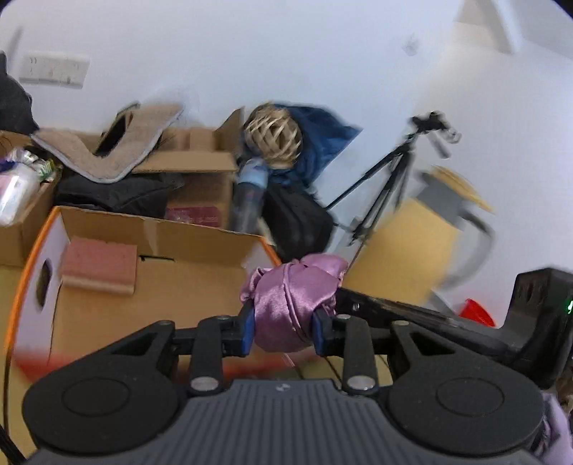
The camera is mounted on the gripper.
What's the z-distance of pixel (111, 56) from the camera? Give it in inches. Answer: 20.5 inches
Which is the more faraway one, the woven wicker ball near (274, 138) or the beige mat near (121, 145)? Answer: the woven wicker ball
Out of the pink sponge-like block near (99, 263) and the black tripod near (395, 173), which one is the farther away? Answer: the black tripod
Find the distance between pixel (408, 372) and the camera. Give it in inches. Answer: 2.4 inches
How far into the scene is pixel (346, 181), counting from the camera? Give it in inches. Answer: 49.0 inches
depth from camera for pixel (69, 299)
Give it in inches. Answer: 9.4 inches
